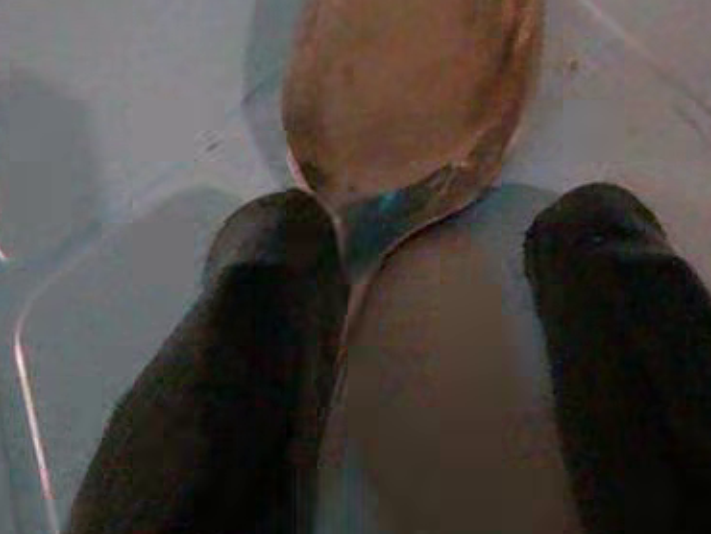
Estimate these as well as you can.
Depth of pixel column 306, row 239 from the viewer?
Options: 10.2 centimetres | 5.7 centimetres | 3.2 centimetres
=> 10.2 centimetres
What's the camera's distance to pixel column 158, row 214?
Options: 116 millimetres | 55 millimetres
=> 116 millimetres
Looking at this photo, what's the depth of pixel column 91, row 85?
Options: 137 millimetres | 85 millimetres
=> 137 millimetres
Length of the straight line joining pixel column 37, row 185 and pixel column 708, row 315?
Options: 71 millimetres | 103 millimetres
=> 103 millimetres
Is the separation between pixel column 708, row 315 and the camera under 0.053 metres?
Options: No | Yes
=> No
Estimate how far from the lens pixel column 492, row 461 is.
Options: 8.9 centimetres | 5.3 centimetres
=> 8.9 centimetres
